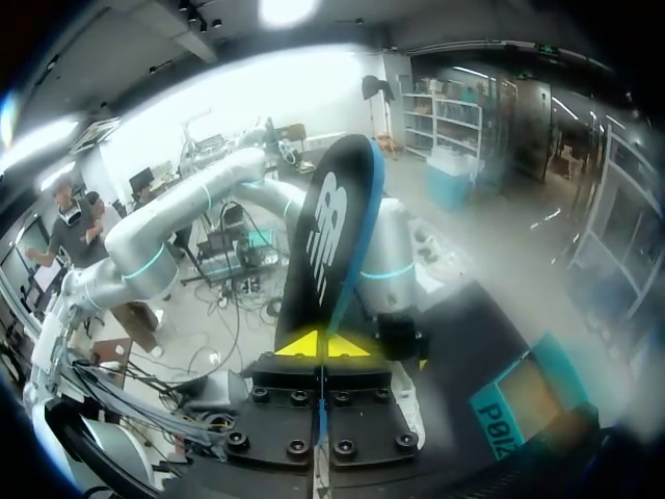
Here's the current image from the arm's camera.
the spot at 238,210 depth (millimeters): 2326
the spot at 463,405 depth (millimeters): 406
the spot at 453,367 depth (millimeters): 508
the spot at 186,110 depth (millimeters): 2987
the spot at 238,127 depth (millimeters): 3569
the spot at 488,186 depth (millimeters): 2732
